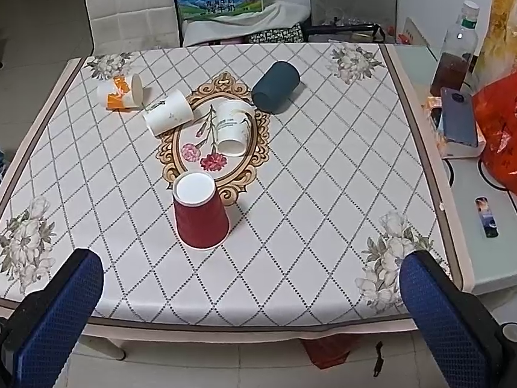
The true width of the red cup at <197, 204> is 7.7 cm.
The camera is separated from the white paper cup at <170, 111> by 77.1 cm.
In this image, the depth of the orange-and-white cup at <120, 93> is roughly 81.5 cm.
